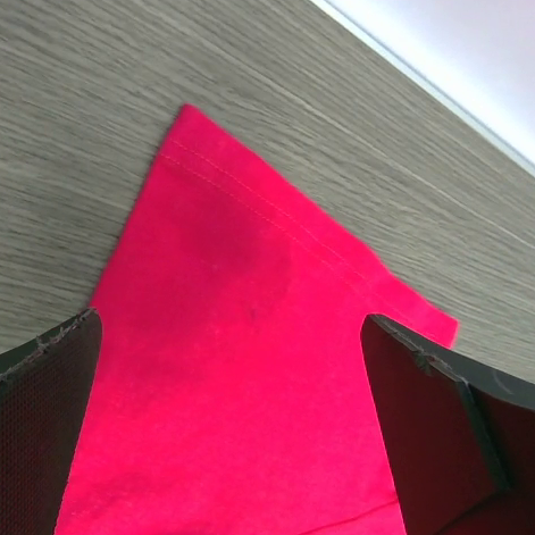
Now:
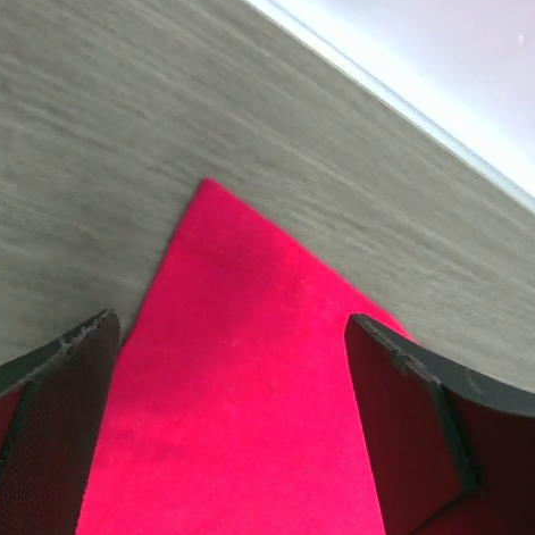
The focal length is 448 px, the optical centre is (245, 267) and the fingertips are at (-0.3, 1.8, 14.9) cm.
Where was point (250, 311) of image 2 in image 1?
[230, 235]
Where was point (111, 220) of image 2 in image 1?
[93, 142]
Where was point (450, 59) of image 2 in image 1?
out of view
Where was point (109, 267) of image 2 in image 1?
[92, 187]
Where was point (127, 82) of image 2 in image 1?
[106, 7]
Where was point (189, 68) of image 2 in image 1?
out of view
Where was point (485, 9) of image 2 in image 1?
out of view
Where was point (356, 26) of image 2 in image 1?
out of view
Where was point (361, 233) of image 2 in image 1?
[338, 167]
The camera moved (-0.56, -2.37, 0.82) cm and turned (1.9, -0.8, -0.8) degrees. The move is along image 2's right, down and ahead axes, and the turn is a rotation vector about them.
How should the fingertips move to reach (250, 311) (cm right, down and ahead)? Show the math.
Same point in image 1: (230, 235)
Lens distortion: small
With the camera's turn undone = (230, 235) rotated by (-1.9, 0.8, 0.8) degrees = (237, 250)
Shift in y = 250 - 311 = -61 px
Pixels from centre = 250 - 267 = -17 px
Depth = (focal length × move down - pixels from centre × move ahead) / shift = (448 × (-2.37) - (-17) × 0.82) / (-61) = (-1061.76 - (-13.94)) / (-61) = -1047.82 / (-61) = 17.2 cm
Right of the camera = (x - centre x) × depth / focal length = (250 - 245) × 17.2 / 448 = 0.2 cm
Down from the camera = (y - centre y) × depth / focal length = (311 - 267) × 17.2 / 448 = 1.7 cm
From the fingertips = (right, down, depth) - fingertips = (0.2, 1.7, 17.2) - (-0.3, 1.8, 14.9) = (0.5, -0.1, 2.3) cm
Between the fingers? no
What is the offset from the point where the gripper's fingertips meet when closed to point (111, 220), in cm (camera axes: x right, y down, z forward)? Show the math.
Same point in image 1: (93, 142)
Lens distortion: small
With the camera's turn undone = (93, 142) rotated by (-1.9, 0.8, 0.8) degrees = (103, 156)
Shift in y = 156 - 220 = -64 px
Pixels from centre = 156 - 267 = -111 px
Depth = (focal length × move down - pixels from centre × move ahead) / shift = (448 × (-2.37) - (-111) × 0.82) / (-64) = (-1061.76 - (-91.02)) / (-64) = -970.74 / (-64) = 15.2 cm
Right of the camera = (x - centre x) × depth / focal length = (111 - 245) × 15.2 / 448 = -4.5 cm
Down from the camera = (y - centre y) × depth / focal length = (220 - 267) × 15.2 / 448 = -1.6 cm
From the fingertips = (right, down, depth) - fingertips = (-4.5, -1.6, 15.2) - (-0.3, 1.8, 14.9) = (-4.2, -3.4, 0.3) cm
Between the fingers? no
